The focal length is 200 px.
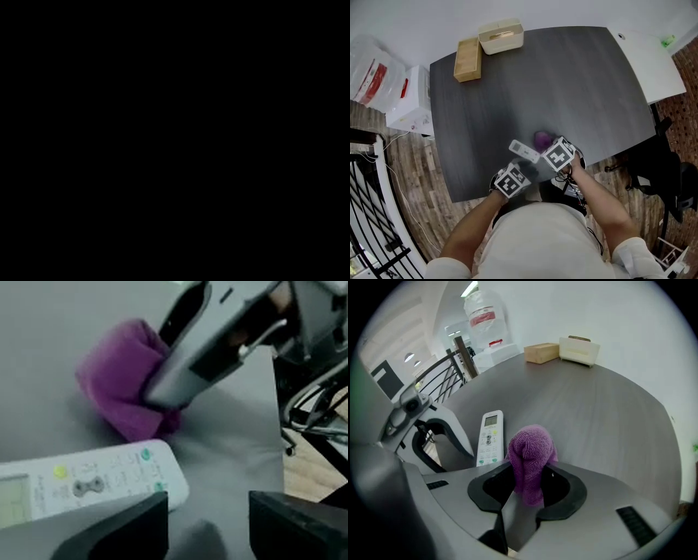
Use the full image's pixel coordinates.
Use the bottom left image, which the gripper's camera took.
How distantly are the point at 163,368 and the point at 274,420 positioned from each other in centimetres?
17.6

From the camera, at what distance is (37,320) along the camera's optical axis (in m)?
0.255

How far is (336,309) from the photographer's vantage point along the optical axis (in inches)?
3.41

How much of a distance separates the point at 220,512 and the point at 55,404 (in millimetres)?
165

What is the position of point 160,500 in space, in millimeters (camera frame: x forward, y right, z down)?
(76, -5, 31)

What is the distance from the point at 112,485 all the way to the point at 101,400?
0.062 meters

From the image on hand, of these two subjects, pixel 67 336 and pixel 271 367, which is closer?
pixel 67 336

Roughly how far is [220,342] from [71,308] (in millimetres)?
323

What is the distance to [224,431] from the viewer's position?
0.666 ft

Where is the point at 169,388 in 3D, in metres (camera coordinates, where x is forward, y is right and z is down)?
(0.134, -0.003, -0.021)

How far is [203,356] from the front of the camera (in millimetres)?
115

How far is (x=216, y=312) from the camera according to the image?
4.15 inches

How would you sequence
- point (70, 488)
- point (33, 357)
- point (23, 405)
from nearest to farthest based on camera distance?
1. point (70, 488)
2. point (23, 405)
3. point (33, 357)

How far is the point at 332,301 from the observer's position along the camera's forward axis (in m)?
0.083

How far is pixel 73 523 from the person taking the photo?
4.47 inches

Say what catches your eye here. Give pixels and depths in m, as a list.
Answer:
- white remote control [71, 487]: 0.108 m
- bunched purple cloth [117, 370]: 0.138 m

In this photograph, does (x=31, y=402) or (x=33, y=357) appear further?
(x=33, y=357)

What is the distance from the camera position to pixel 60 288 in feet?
1.190
